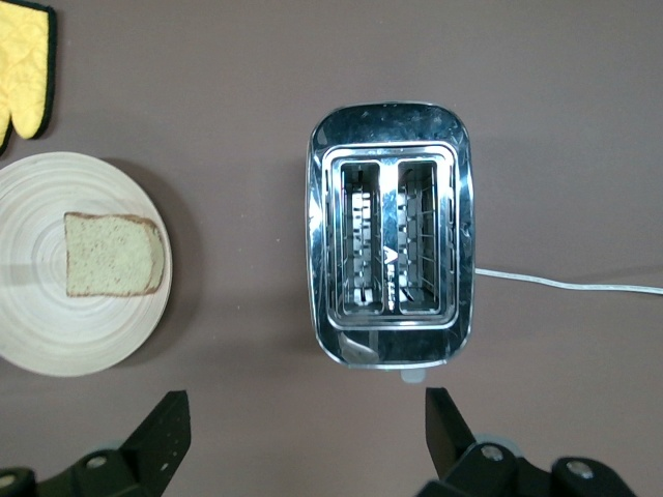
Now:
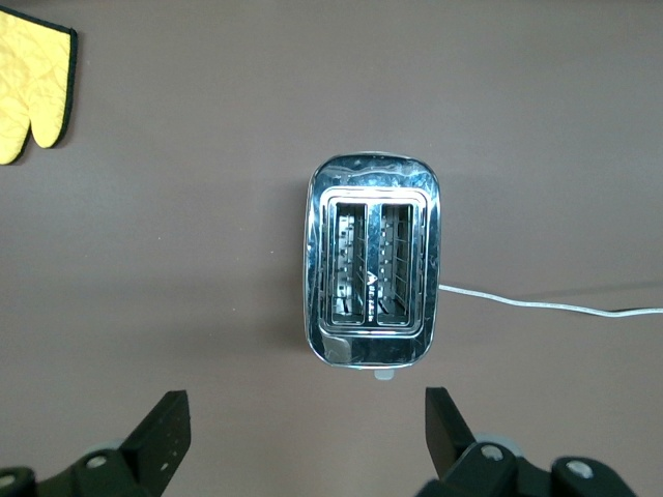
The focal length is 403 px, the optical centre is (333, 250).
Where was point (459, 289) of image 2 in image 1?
[500, 273]
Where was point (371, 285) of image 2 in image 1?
[389, 263]
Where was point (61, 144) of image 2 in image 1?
[46, 134]
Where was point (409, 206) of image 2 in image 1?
[432, 165]
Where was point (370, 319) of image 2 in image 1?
[391, 306]
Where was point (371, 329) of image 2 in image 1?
[392, 319]
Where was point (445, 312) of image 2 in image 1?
[485, 301]
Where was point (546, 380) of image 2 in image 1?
[613, 378]
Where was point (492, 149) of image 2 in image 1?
[530, 104]
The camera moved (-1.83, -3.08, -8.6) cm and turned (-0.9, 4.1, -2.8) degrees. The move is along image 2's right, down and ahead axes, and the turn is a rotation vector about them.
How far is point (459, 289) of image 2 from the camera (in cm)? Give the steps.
In image 1: (500, 273)
Lens distortion: small
With the camera's turn undone = (500, 273) rotated by (0.9, -4.1, 2.8) degrees = (466, 273)
Disparity in y = 273 - 289 = -16 px
Pixels from centre = 273 - 250 = 23 px
Depth = (focal length * move down - pixels from centre * move ahead) / disparity = (403 * (-3.08) - 23 * (-8.6)) / (-16) = (-1241.24 - (-197.8)) / (-16) = -1043.44 / (-16) = 65.2 cm
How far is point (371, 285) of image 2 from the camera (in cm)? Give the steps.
In image 1: (389, 263)
Lens distortion: small
With the camera's turn undone = (389, 263) rotated by (0.9, -4.1, 2.8) degrees = (359, 259)
Disparity in y = 259 - 285 = -26 px
Pixels from centre = 259 - 250 = 9 px
Depth = (focal length * move down - pixels from centre * move ahead) / disparity = (403 * (-3.08) - 9 * (-8.6)) / (-26) = (-1241.24 - (-77.4)) / (-26) = -1163.84 / (-26) = 44.8 cm
